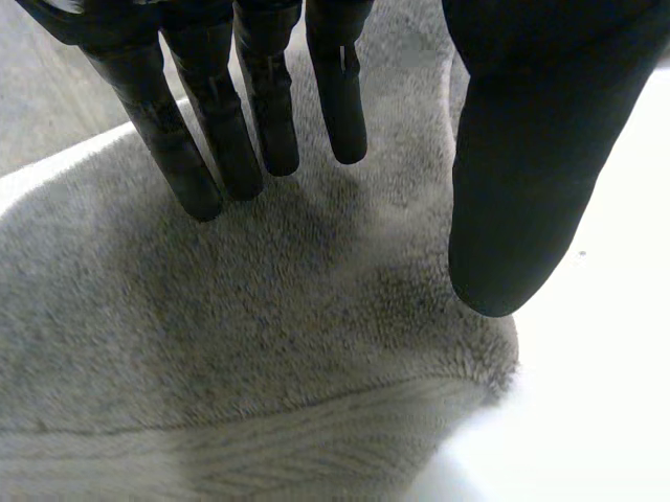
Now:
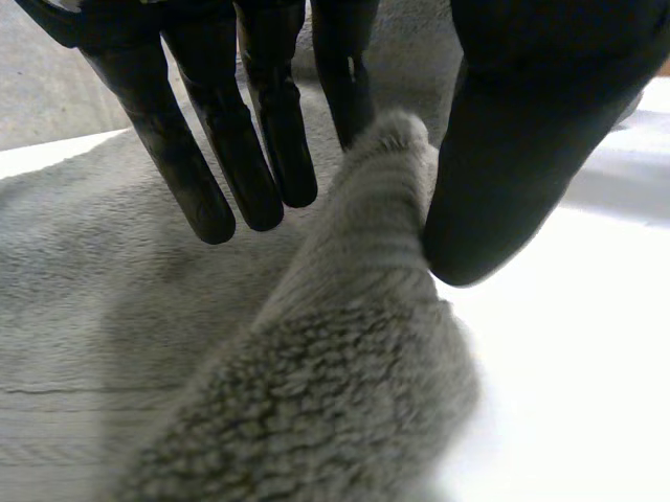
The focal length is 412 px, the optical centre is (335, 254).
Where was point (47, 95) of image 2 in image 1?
[32, 113]
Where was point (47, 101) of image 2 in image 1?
[34, 118]
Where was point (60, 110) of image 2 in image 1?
[47, 124]
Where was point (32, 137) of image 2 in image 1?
[29, 155]
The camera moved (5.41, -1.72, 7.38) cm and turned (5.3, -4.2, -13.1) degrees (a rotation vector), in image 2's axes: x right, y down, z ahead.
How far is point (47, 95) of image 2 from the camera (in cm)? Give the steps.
Match in image 1: (32, 113)
Lens distortion: small
Corrected for the turn = (32, 113) rotated by (-5.3, 4.2, 13.1) degrees = (117, 103)
Disparity in x = 117 - 47 = 70 px
Pixels from centre = 117 - 335 = -218 px
Depth = (focal length * move right - pixels from centre * move ahead) / disparity = (412 * 5.41 - (-218) * 7.38) / 70 = (2228.92 - (-1608.84)) / 70 = 3837.76 / 70 = 54.8 cm
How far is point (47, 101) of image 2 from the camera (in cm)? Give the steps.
Match in image 1: (34, 118)
Lens distortion: small
Corrected for the turn = (34, 118) rotated by (-5.3, 4.2, 13.1) degrees = (117, 108)
Disparity in x = 117 - 47 = 70 px
Pixels from centre = 117 - 335 = -218 px
Depth = (focal length * move right - pixels from centre * move ahead) / disparity = (412 * 5.41 - (-218) * 7.38) / 70 = (2228.92 - (-1608.84)) / 70 = 3837.76 / 70 = 54.8 cm
